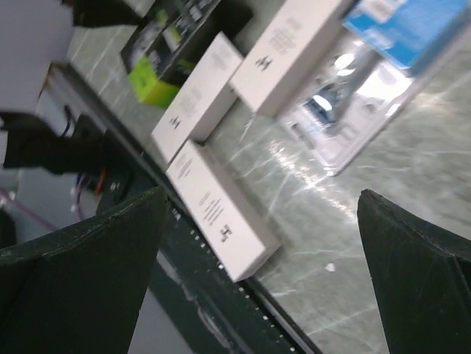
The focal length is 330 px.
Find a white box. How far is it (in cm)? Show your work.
Location: (240, 237)
Endpoints: (197, 223), (242, 192)
Size in pixels = sqrt((242 - 197)**2 + (223 - 192)**2) = 55 px
Actual size ~ 6.2 cm
Depth = focal length * actual size / size in pixels = 330 * 6.2 / 55 = 37.2 cm
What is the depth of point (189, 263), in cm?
43.2
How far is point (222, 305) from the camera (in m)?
0.395
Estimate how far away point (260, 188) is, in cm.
38.0
